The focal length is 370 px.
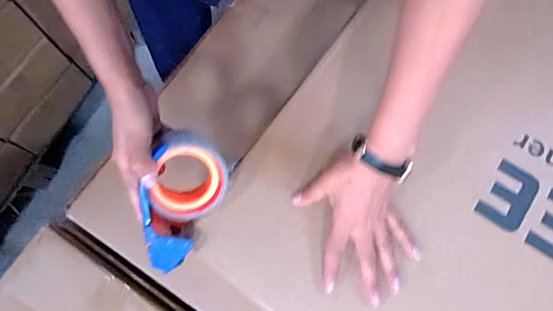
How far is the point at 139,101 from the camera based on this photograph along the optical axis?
37.5cm

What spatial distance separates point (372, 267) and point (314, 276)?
6.2 centimetres

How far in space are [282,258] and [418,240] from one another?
0.148 meters

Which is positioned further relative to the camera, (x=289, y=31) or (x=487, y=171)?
(x=289, y=31)

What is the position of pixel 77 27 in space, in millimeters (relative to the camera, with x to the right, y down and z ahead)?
(-188, -121, 352)

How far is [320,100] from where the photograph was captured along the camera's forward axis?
17.98 inches

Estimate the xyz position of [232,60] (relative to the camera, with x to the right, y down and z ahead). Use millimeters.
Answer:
(-81, -175, 688)

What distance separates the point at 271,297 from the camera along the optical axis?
1.296ft

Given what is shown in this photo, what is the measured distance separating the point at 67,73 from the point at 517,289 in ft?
3.439

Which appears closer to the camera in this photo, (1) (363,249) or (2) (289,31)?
(1) (363,249)

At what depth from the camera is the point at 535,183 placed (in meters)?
0.423

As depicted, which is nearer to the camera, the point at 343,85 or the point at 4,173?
the point at 343,85

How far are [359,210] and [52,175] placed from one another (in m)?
1.028

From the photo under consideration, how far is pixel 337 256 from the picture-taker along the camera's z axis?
0.390 meters

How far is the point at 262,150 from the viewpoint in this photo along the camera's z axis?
452mm

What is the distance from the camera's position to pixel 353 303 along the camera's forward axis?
1.262ft

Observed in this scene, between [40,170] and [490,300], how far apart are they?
110.1 centimetres

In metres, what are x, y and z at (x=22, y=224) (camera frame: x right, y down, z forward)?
(-0.720, 0.196, 1.064)

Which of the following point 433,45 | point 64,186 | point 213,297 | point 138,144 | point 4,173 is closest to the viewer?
point 433,45

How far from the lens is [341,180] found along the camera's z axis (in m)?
0.377

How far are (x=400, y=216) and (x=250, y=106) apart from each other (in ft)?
1.157

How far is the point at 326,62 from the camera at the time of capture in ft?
1.548

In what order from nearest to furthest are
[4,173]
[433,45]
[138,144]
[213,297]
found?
[433,45], [138,144], [213,297], [4,173]
